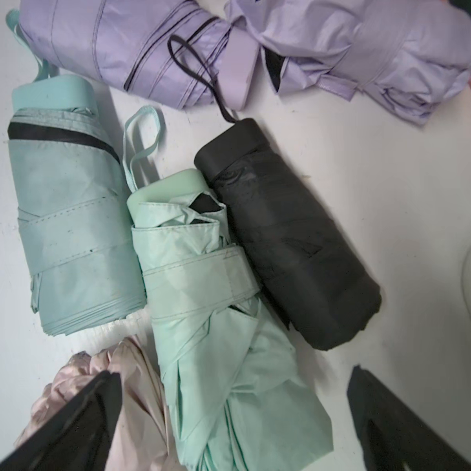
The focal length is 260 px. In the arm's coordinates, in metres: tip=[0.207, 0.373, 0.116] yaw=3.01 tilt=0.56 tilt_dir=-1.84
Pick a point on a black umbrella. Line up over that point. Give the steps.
Black umbrella: at (287, 253)
Where the gripper would land: (225, 338)
Gap right in the picture ≈ 0.040 m
Gap up in the picture ≈ 0.046 m
Picture right, in the arm's axes = (cos(yaw), sin(yaw)) = (cos(3.01), sin(3.01)) = (-0.991, 0.131)
Picture up, in the arm's axes = (-sin(yaw), cos(yaw)) = (-0.131, -0.991)
Move = gap right × picture right + gap up × picture up = 0.040 × (-0.991, 0.131) + 0.046 × (-0.131, -0.991) = (-0.046, -0.040) m
New position = tip + move = (0.207, 0.373) + (-0.046, -0.040) = (0.161, 0.333) m
Distance to move = √((-0.046)² + (-0.040)²) = 0.061 m
Lined up already (within 0.02 m)? 0.061 ≥ 0.02, so no
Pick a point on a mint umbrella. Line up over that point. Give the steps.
Mint umbrella: at (209, 285)
Where the gripper would land: (225, 338)
Gap right in the picture ≈ -0.010 m
Gap up in the picture ≈ 0.027 m
Picture right, in the arm's axes = (cos(yaw), sin(yaw)) = (cos(3.01), sin(3.01)) = (-0.991, 0.131)
Picture up, in the arm's axes = (-sin(yaw), cos(yaw)) = (-0.131, -0.991)
Move = gap right × picture right + gap up × picture up = -0.010 × (-0.991, 0.131) + 0.027 × (-0.131, -0.991) = (0.006, -0.028) m
New position = tip + move = (0.207, 0.373) + (0.006, -0.028) = (0.213, 0.345) m
Distance to move = √(0.006² + (-0.028)²) = 0.029 m
Lined up already (within 0.02 m)? 0.029 ≥ 0.02, so no
